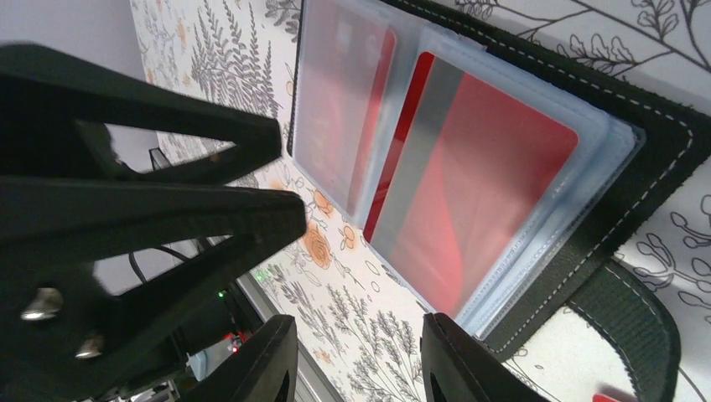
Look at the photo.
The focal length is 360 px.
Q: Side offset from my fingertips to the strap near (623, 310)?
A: Probably 7.2 centimetres to the right.
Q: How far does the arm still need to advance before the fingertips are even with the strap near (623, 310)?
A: Roughly 0.7 centimetres.
